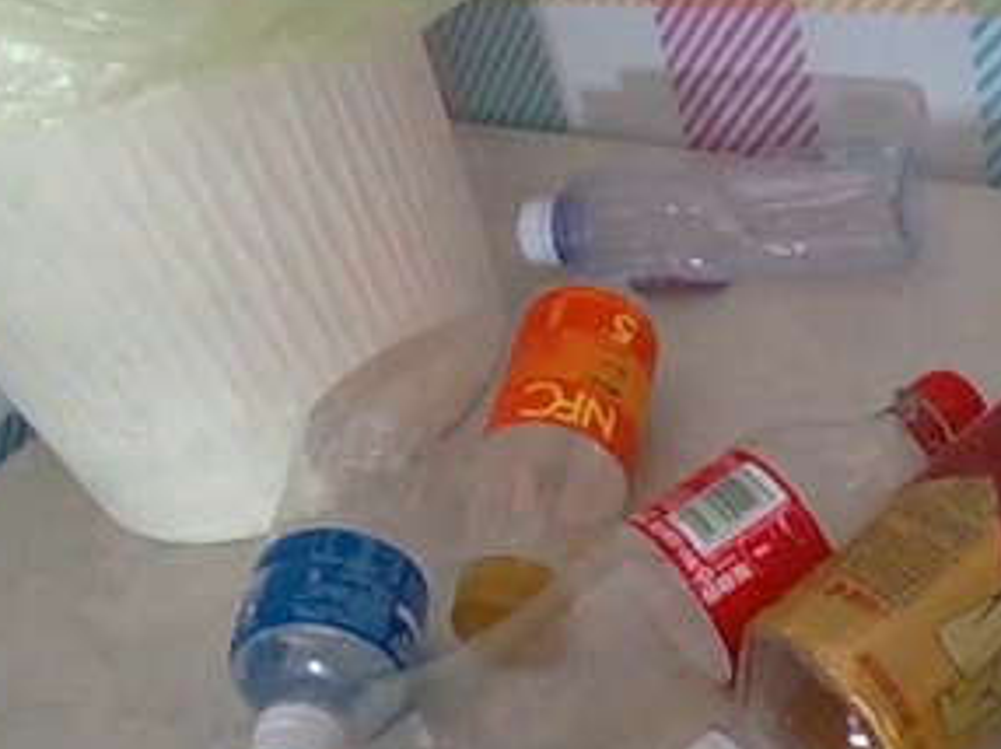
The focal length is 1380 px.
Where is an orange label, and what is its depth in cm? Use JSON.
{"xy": [586, 351], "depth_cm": 52.2}
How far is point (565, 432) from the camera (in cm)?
49.8
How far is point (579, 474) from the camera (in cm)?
49.3
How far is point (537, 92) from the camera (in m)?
0.795
